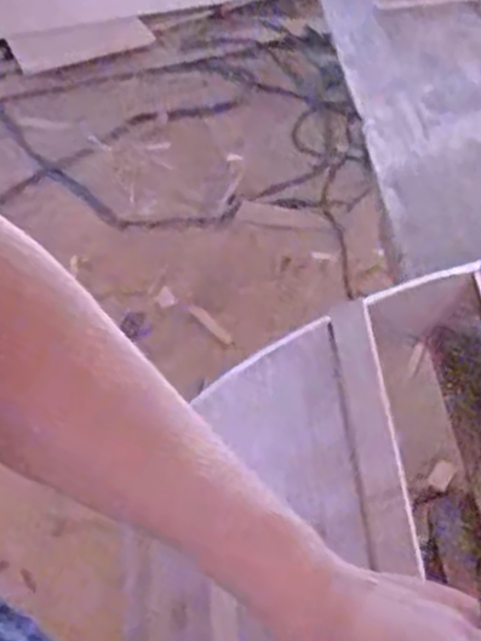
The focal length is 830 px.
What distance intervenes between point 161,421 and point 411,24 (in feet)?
2.184

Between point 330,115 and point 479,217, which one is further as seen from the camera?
point 330,115

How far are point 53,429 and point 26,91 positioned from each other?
2.294 m

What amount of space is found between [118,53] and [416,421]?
2235mm

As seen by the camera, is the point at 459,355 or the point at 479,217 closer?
the point at 459,355

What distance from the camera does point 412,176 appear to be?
2.631 feet

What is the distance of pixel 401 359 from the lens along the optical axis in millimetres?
628

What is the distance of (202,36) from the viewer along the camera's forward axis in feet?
8.434

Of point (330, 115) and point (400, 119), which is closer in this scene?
point (400, 119)

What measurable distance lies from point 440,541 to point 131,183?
1973mm

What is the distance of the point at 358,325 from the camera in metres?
0.585

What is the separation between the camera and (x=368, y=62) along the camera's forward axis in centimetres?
88.0

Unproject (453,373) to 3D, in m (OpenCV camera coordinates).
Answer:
(0.160, 0.039, 0.605)

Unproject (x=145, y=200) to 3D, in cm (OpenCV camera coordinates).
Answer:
(-24.2, -31.5, 237.4)

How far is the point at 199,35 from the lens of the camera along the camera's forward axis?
2572 millimetres

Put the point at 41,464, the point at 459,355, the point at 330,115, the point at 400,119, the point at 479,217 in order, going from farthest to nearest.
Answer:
1. the point at 330,115
2. the point at 400,119
3. the point at 479,217
4. the point at 459,355
5. the point at 41,464

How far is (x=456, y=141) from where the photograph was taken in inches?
32.19

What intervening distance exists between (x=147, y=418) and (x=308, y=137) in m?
2.064

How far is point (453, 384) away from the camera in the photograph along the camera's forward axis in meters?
0.605

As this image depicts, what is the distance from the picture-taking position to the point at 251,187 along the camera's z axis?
230.4cm

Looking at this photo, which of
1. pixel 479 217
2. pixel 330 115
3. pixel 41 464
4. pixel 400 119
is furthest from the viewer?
pixel 330 115

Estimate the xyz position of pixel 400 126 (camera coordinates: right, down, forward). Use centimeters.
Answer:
(16.1, -19.0, 83.5)

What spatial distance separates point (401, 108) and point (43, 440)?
0.574m
